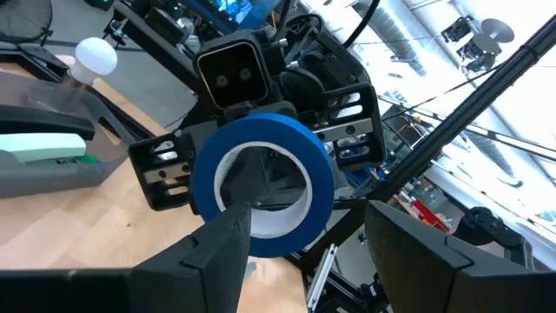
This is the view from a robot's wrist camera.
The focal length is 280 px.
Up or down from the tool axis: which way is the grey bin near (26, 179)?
down
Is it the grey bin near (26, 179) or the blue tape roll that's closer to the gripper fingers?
blue tape roll
